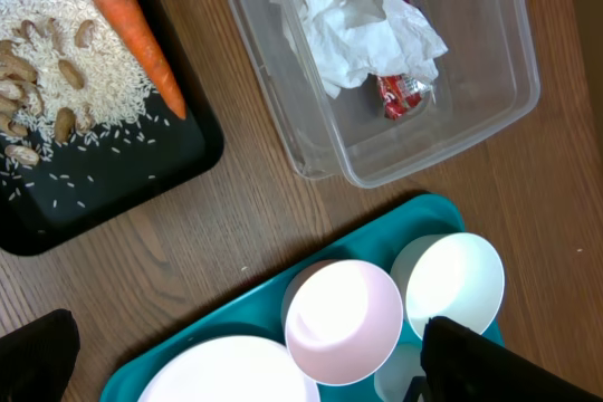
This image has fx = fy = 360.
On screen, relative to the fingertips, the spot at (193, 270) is higher.
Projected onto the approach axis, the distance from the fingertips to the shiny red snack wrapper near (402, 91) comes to 27.8 centimeters.
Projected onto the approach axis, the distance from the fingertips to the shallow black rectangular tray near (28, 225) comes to 18.7 centimeters.
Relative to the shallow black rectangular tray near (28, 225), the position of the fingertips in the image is lower.
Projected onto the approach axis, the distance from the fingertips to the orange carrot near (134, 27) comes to 23.8 centimeters.
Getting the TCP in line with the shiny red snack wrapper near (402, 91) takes 14.1 centimeters to the right and 1.7 centimeters up.
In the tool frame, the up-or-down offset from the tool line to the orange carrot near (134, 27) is 7.1 centimeters up.
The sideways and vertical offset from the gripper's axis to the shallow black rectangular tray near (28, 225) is 18.3 centimeters to the left and 7.6 centimeters down.
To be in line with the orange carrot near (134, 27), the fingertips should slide 9.0 centimeters to the left.
